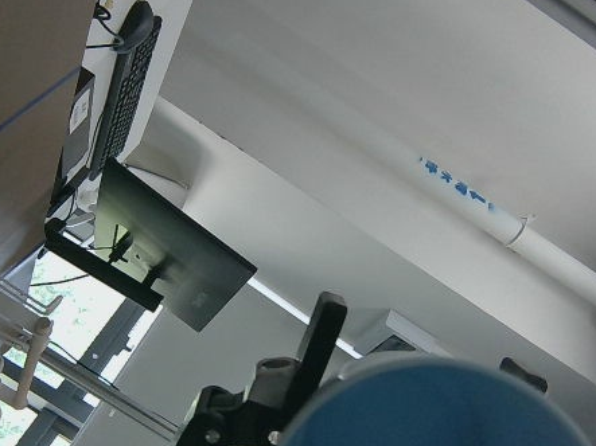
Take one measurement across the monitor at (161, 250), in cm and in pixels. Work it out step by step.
Physical size ≈ 31.3 cm
Edge pixels: (97, 201), (228, 300)
Size in the image = √((228 − 97)² + (300 − 201)²) = 164 px
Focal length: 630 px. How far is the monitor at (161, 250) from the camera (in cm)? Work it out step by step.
Depth = focal length × physical size ÷ size in the image = 630 × 31.3 ÷ 164 = 120.2 cm
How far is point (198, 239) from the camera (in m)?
1.073
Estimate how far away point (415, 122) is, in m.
2.852
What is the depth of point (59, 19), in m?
0.661
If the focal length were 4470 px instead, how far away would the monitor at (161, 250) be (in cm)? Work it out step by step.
Depth = focal length × physical size ÷ size in the image = 4470 × 31.3 ÷ 164 = 853.1 cm
